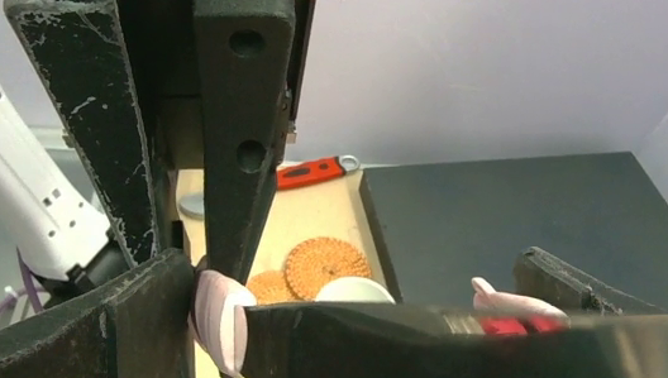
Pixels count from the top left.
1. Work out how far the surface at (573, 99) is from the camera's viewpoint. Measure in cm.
77.8 centimetres.
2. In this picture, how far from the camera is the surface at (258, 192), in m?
0.152 metres.
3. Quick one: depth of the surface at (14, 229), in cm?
45.4 centimetres.
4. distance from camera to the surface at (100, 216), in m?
0.501 metres.
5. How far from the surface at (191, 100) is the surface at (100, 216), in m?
0.395 metres.
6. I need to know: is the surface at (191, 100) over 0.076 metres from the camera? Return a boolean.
True
